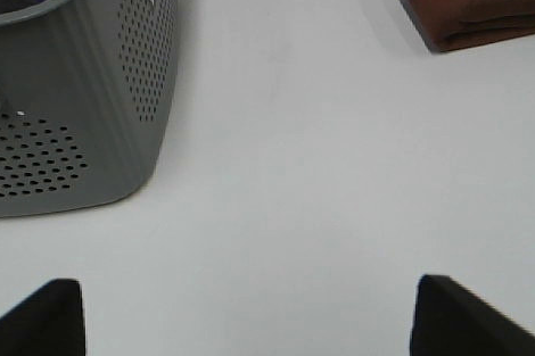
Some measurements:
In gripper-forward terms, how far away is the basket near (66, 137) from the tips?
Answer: about 27.1 cm
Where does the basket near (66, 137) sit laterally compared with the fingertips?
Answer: left 12.0 cm
